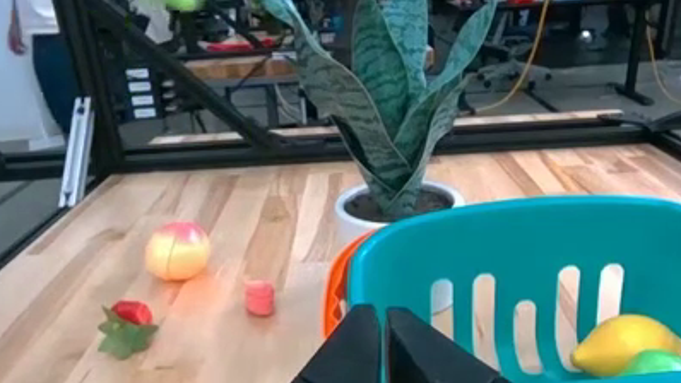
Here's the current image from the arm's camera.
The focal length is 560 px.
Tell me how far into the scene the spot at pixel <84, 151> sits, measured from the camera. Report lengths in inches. around 26.2 inches
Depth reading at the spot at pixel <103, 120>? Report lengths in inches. around 28.5 inches
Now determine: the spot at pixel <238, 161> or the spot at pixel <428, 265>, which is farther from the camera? the spot at pixel <238, 161>
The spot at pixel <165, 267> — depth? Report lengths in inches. around 18.4 inches
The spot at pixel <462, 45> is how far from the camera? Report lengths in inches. around 14.0 inches
